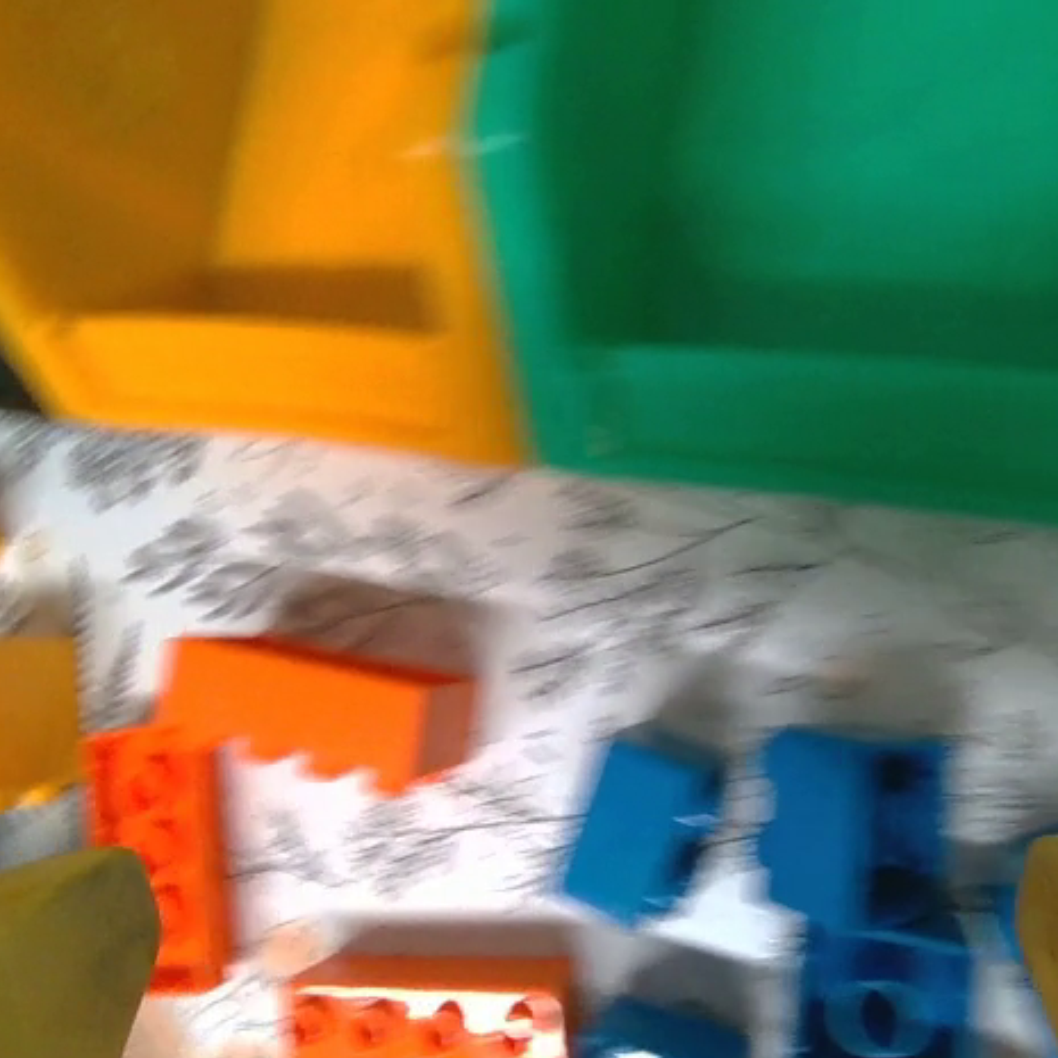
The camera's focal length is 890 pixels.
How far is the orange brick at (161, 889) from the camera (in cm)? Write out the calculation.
Actual size ~ 6.4 cm
Opposite edges: (147, 727), (170, 992)
Size in pixels = sqrt((170 - 147)**2 + (992 - 727)**2) = 266 px
Depth = focal length * actual size / size in pixels = 890 * 6.4 / 266 = 21.4 cm
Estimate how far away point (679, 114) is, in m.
0.20
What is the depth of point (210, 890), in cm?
21.4
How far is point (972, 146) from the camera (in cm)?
17.9
